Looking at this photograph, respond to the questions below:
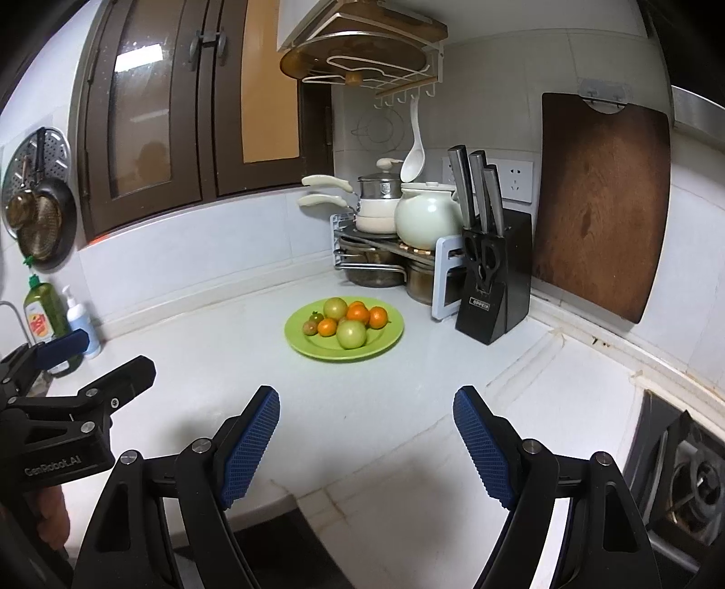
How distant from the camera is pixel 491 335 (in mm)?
454

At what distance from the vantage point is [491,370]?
1.335ft

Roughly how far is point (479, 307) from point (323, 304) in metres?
0.316

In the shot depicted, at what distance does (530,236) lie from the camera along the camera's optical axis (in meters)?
0.427

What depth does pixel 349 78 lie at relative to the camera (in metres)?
0.443

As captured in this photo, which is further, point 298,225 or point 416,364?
point 298,225

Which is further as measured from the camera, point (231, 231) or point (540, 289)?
point (231, 231)

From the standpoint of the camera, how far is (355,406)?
35.7cm

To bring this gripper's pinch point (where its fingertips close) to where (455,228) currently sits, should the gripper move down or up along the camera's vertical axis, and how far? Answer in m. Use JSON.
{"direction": "up", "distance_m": 0.190}

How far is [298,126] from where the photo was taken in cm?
67.1

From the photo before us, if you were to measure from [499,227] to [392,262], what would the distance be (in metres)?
0.332

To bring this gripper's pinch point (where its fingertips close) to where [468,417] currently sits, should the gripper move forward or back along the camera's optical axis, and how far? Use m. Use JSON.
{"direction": "back", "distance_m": 0.032}

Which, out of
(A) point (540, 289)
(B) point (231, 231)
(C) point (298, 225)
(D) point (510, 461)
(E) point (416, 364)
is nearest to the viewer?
(D) point (510, 461)

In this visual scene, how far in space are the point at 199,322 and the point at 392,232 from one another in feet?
1.637

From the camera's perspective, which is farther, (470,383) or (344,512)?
(470,383)

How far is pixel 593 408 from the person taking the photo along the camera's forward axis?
0.300 m

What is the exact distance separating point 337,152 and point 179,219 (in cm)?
48.5

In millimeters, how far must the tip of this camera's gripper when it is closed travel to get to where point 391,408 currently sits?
243

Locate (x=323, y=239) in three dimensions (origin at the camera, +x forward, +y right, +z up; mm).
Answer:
(784, -125, 208)

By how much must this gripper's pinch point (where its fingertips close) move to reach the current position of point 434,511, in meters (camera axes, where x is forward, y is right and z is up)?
(0.090, 0.066, -0.162)

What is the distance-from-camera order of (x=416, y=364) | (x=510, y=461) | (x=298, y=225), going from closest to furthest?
(x=510, y=461) < (x=416, y=364) < (x=298, y=225)

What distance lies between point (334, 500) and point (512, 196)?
621 millimetres

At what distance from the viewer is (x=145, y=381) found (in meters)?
0.112

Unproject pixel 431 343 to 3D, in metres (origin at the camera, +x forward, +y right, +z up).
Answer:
(0.483, 0.113, -0.056)

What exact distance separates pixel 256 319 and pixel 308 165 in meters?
0.475

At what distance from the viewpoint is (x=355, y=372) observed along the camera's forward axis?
42.0cm

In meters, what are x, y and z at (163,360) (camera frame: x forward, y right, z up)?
(0.436, -0.398, -0.096)
